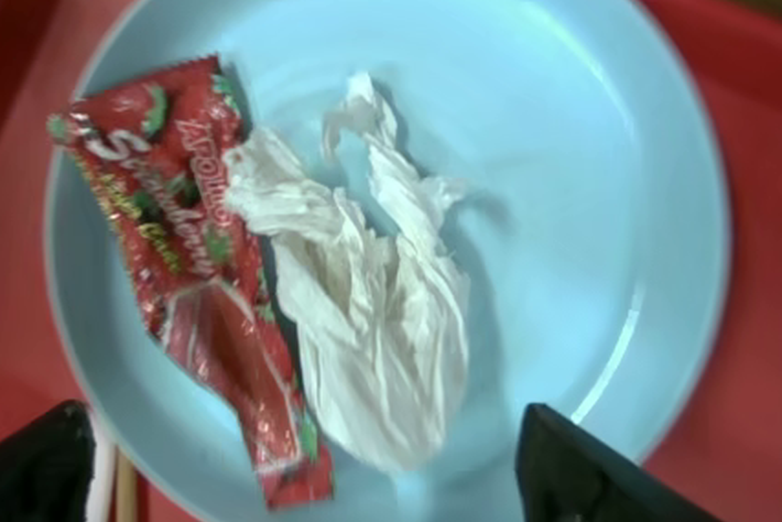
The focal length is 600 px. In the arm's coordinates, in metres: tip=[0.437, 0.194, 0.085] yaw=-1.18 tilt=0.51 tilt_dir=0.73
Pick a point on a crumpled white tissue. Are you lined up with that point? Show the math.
Crumpled white tissue: at (363, 315)
Going straight down, the gripper lands at: (349, 353)
Gap right in the image ≈ 0.003 m
Gap up in the image ≈ 0.011 m
Image right, in the arm's axes = (cos(yaw), sin(yaw)) = (cos(-1.18), sin(-1.18)) = (0.381, -0.925)
Image up, in the arm's axes = (-sin(yaw), cos(yaw)) = (0.925, 0.381)
Move = gap right * image right + gap up * image up = 0.003 * (0.381, -0.925) + 0.011 * (0.925, 0.381) = (0.011, 0.001) m
Target = tip + move = (0.437, 0.194) + (0.011, 0.001) = (0.448, 0.195) m
Distance to move = sqrt(0.011^2 + 0.001^2) = 0.011 m
Lined up (within 0.02 m)? 0.011 < 0.02, so yes
